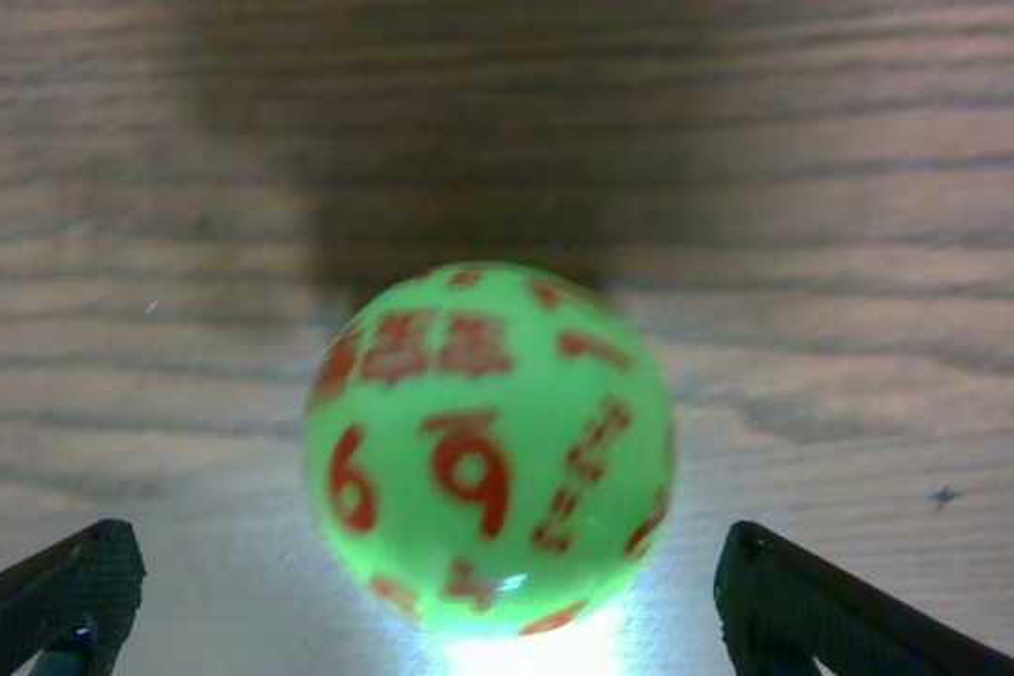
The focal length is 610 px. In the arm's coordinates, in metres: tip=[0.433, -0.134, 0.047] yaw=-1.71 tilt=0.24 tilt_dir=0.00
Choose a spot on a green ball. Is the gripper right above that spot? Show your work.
Green ball: pixel (491, 419)
Where the gripper would land: (411, 554)
Gap right in the picture ~ 0.012 m
Gap up in the picture ~ 0.024 m
Picture right, in the arm's axes = (cos(yaw), sin(yaw)) = (cos(-1.71), sin(-1.71)) = (-0.139, -0.990)
Picture up, in the arm's axes = (-sin(yaw), cos(yaw)) = (0.990, -0.139)
Move = gap right * picture right + gap up * picture up = 0.012 * (-0.139, -0.990) + 0.024 * (0.990, -0.139) = (0.022, -0.015) m
Target = tip + move = (0.433, -0.134) + (0.022, -0.015) = (0.455, -0.149) m
Distance to move = sqrt(0.022**2 + (-0.015)**2) = 0.027 m
Lined up (within 0.02 m)? 0.027 >= 0.02, so no
